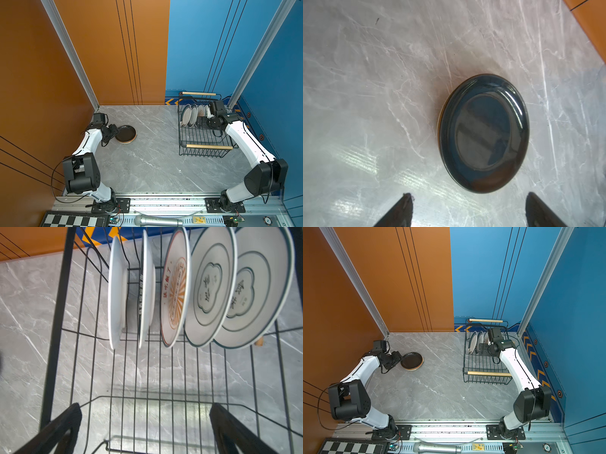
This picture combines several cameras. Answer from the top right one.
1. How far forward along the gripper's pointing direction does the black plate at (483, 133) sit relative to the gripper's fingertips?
11.7 centimetres.
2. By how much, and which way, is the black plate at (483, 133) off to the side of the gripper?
2.1 centimetres to the right.
